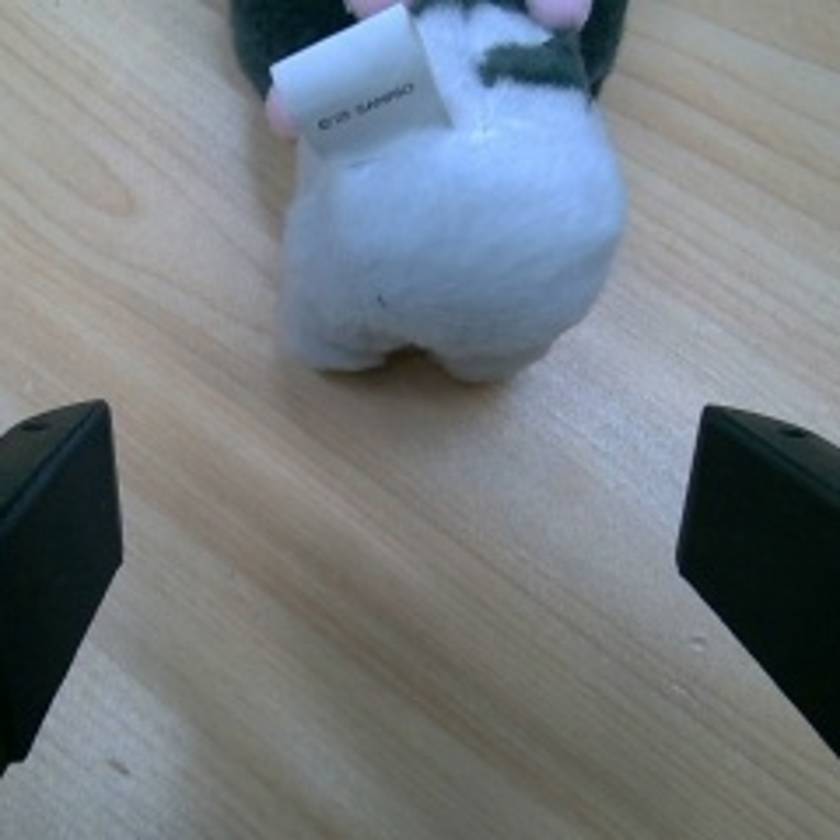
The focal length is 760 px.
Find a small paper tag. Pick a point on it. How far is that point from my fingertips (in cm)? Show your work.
Where the fingertips would meet: at (398, 464), depth ~ 11.2 cm
Small paper tag: at (362, 82), depth ~ 9.0 cm
Forward = object depth - fingertip depth = 9.0 - 11.2 = -2.2 cm
Right of the fingertips ~ -0.6 cm
Down from the fingertips ~ -4.7 cm
Total distance = sqrt(forward**2 + right**2 + down**2) = sqrt((-2.2)**2 + (-0.6)**2 + (-4.7)**2) = 5.2 cm
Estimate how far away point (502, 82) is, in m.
0.101
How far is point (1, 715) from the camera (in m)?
0.068
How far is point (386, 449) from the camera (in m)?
0.141
